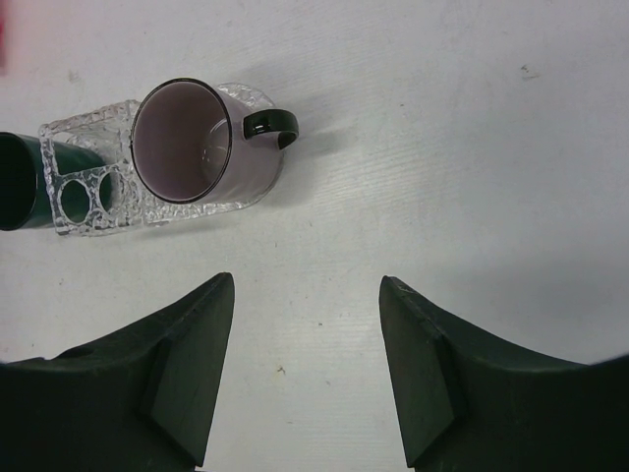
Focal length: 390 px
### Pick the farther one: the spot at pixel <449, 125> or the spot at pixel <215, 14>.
The spot at pixel <215, 14>

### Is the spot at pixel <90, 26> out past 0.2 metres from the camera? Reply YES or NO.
YES

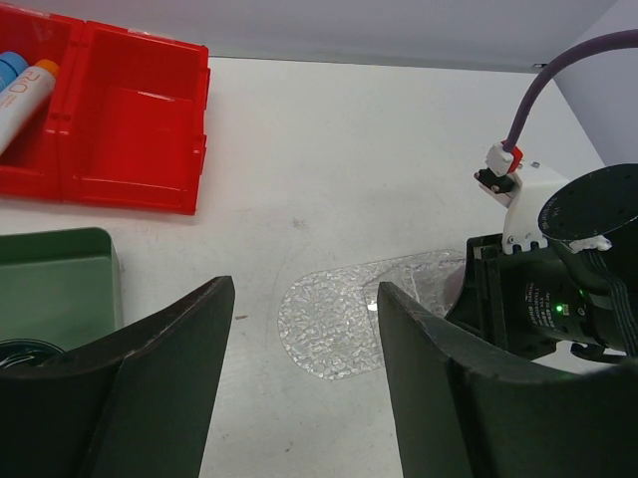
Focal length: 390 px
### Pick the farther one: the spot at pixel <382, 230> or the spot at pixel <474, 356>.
The spot at pixel <382, 230>

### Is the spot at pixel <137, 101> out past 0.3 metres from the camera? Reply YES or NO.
YES

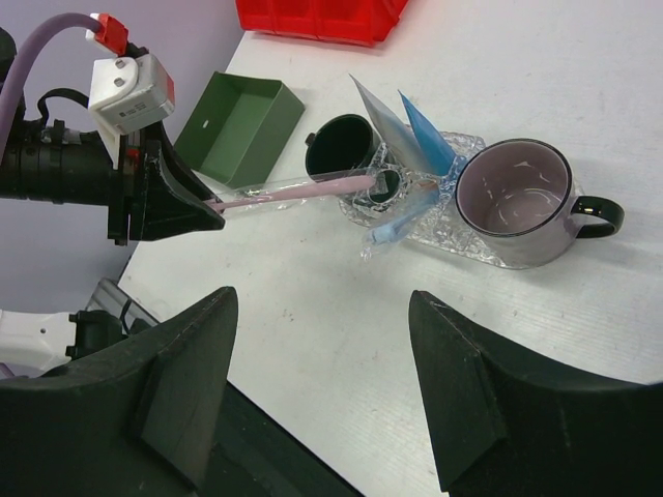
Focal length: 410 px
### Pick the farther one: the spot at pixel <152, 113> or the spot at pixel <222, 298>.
The spot at pixel <152, 113>

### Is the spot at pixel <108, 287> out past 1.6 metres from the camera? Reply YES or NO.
NO

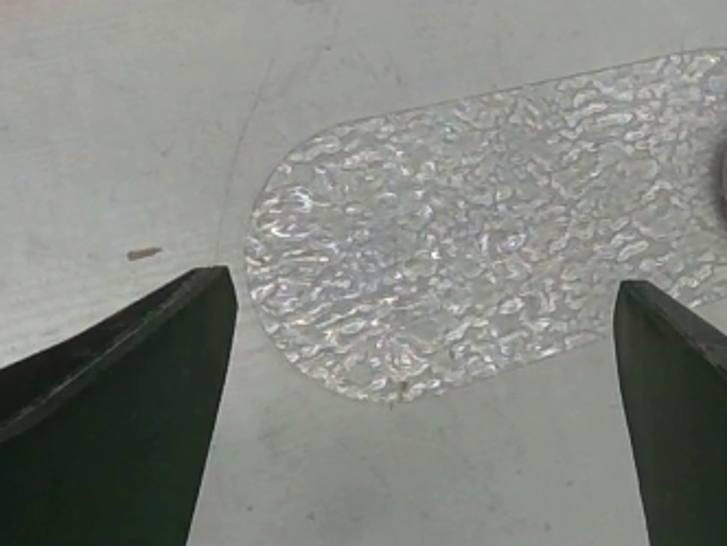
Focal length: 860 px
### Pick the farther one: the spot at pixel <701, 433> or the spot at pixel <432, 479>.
The spot at pixel <432, 479>

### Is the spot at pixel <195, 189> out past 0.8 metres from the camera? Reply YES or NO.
NO

